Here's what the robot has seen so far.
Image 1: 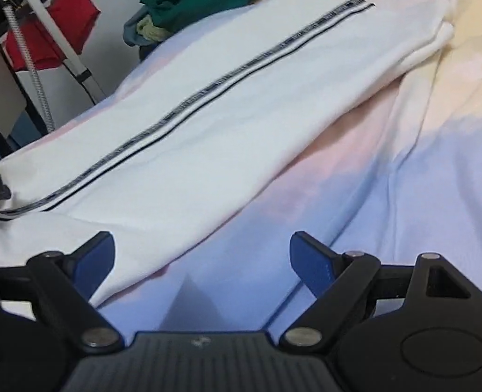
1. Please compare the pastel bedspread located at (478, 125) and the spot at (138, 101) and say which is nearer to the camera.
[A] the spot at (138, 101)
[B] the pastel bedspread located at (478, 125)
[B] the pastel bedspread located at (478, 125)
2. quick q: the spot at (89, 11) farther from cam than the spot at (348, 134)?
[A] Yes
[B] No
[A] Yes
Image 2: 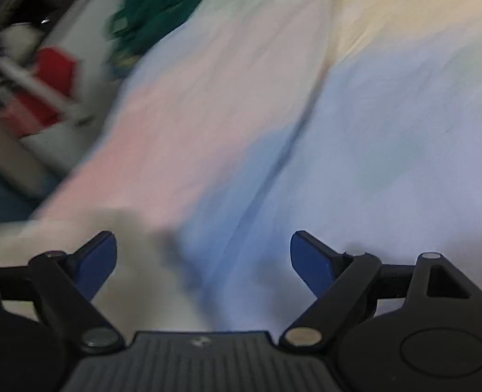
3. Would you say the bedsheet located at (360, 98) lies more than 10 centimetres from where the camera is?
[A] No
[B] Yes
[B] Yes
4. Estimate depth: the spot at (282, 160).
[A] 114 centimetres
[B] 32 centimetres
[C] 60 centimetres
[B] 32 centimetres
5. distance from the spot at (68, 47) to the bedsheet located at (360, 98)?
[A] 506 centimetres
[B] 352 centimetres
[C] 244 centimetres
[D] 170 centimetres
[D] 170 centimetres
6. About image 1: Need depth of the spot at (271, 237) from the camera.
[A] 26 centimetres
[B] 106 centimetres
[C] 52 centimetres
[A] 26 centimetres
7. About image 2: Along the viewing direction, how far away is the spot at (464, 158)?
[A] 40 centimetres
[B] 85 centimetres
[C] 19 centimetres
[C] 19 centimetres
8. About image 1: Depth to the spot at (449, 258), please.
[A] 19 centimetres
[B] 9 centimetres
[A] 19 centimetres
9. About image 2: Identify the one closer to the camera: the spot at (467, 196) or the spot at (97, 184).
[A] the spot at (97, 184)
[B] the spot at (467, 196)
[B] the spot at (467, 196)
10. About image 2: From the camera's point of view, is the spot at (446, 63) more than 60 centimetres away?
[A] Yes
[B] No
[B] No
